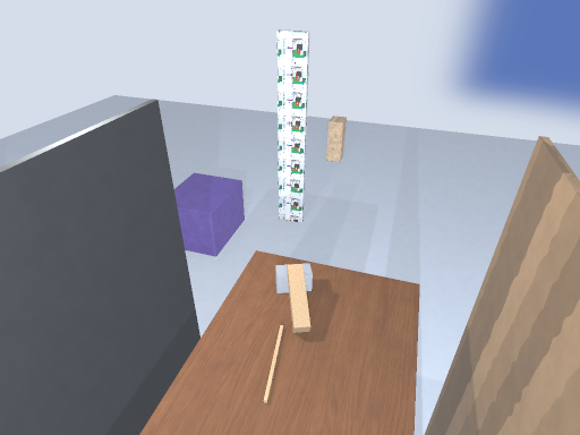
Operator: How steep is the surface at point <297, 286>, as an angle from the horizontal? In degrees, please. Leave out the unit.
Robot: 23
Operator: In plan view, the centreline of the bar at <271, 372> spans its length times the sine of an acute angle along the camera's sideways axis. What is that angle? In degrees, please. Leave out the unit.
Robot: 8
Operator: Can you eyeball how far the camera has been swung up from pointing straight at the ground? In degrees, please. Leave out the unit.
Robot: 57
